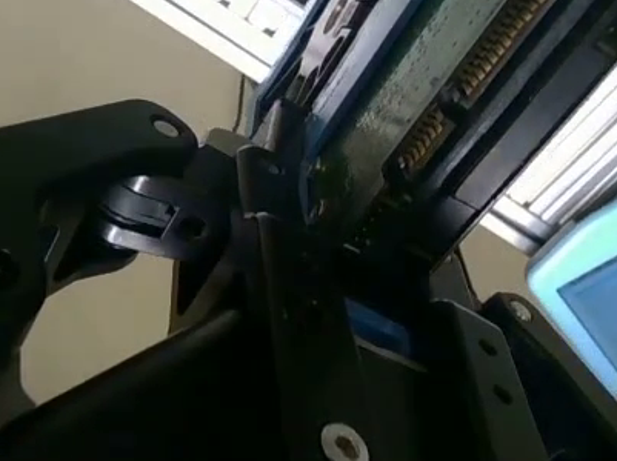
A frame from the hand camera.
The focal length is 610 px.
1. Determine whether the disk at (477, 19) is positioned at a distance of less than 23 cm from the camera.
Yes
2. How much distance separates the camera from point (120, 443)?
Approximately 6.5 cm
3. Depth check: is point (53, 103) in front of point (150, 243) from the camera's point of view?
No
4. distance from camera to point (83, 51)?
Approximately 128.8 cm
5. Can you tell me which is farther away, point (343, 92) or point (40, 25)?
Point (40, 25)
